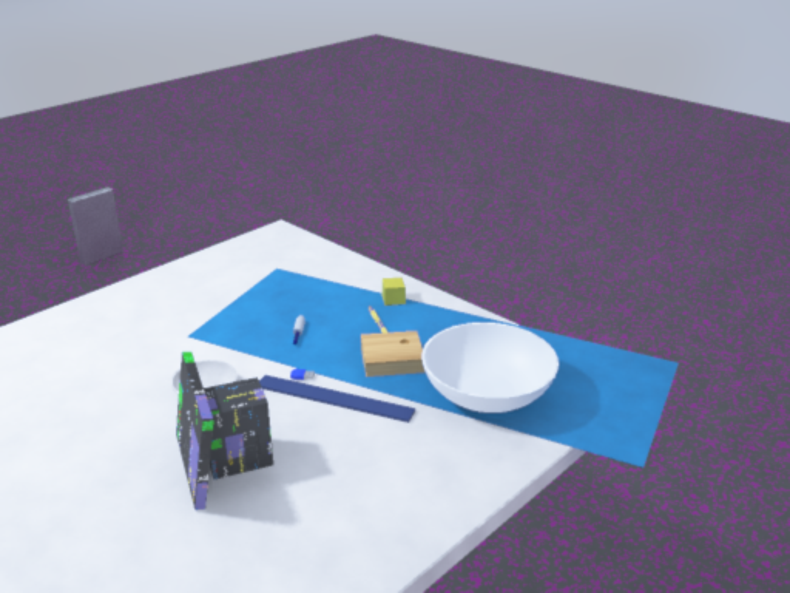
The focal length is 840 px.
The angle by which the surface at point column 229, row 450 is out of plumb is 0 degrees.
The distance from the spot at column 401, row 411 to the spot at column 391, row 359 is 9 centimetres.
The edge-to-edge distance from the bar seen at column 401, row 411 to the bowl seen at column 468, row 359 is 4 centimetres.
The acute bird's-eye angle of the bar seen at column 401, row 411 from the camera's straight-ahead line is 70 degrees.
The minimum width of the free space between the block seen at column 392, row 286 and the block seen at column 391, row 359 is 11 centimetres.
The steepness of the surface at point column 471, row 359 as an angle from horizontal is 38 degrees.
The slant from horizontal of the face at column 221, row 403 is 1 degree.
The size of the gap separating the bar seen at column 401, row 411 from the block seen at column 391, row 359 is 5 centimetres.
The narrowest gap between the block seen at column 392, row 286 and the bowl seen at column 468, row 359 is 16 centimetres.
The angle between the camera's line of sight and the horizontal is 29 degrees.
